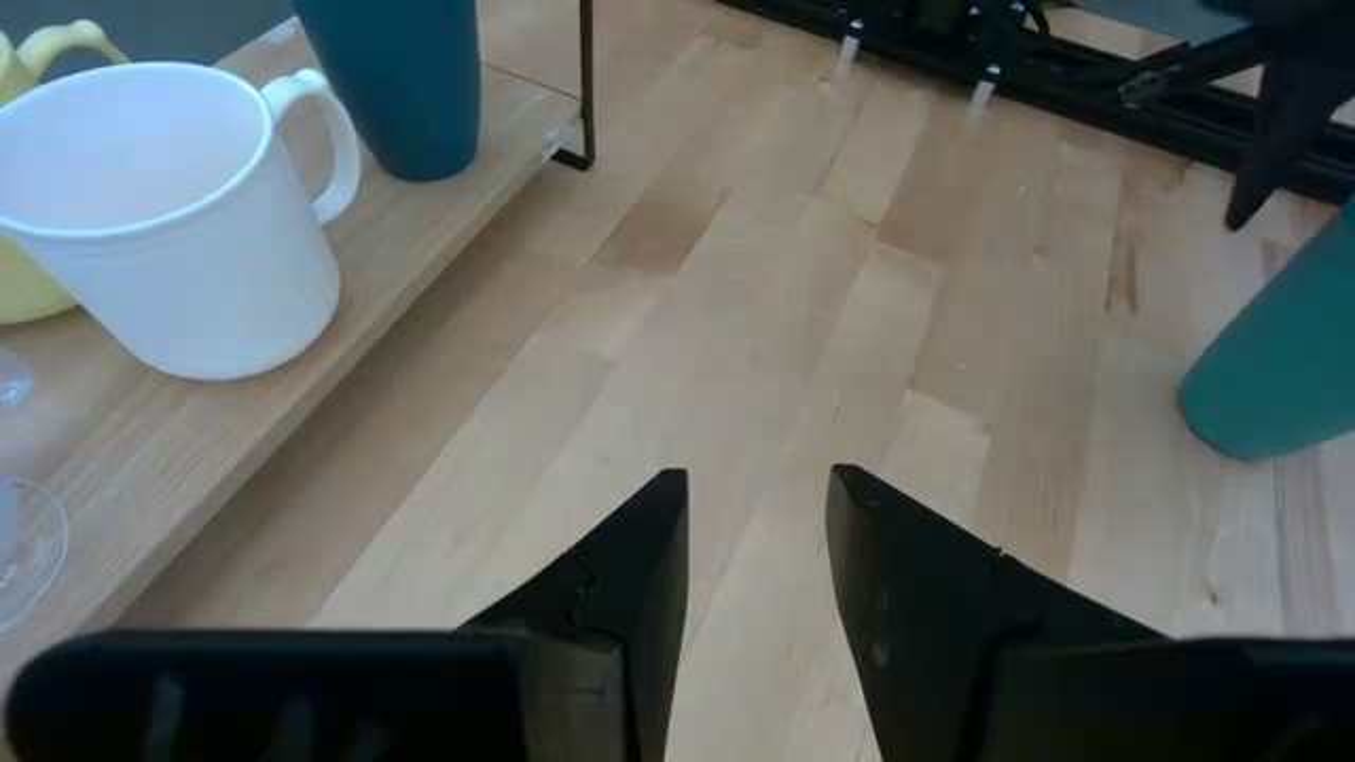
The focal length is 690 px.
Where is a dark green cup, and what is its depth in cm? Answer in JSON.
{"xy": [1281, 363], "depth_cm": 31.1}
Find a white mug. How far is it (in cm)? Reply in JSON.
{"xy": [183, 223], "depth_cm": 21.0}
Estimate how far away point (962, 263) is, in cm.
43.0
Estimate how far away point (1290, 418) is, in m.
0.32
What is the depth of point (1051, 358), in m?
0.39
